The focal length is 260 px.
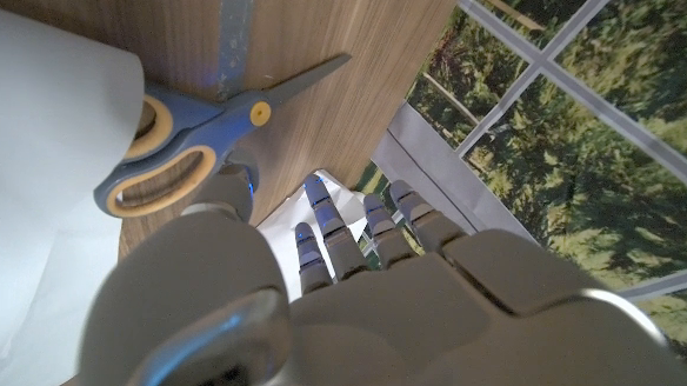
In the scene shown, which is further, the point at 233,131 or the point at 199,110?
the point at 233,131

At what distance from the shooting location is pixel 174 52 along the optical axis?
13.0 centimetres

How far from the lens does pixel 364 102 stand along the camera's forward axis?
305mm

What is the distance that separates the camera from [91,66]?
8.8cm

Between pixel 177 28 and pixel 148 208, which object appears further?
pixel 148 208

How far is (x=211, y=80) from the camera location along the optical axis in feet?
0.50

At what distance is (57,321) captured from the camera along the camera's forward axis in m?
0.17

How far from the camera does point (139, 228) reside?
0.18 meters

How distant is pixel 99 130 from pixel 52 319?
17.7 centimetres

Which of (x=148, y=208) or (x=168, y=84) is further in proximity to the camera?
(x=148, y=208)

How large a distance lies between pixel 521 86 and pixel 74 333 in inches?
18.17

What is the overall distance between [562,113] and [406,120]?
16.9 centimetres

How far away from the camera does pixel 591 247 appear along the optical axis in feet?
0.90

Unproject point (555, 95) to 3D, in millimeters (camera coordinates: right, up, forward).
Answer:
(199, 83, 269)

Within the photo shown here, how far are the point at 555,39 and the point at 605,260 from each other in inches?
7.74

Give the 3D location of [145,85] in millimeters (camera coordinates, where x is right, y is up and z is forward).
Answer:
(-97, 48, 123)

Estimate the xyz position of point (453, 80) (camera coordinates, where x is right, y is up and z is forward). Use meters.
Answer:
(0.130, 0.123, 0.333)

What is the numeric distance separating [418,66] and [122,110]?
323 mm

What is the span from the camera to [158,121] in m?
0.14

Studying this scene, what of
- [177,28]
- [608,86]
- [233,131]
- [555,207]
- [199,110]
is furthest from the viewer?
[555,207]

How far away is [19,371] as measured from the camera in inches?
7.07

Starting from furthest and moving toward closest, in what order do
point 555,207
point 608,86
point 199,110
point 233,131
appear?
point 555,207
point 608,86
point 233,131
point 199,110

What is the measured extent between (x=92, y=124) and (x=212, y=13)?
78mm
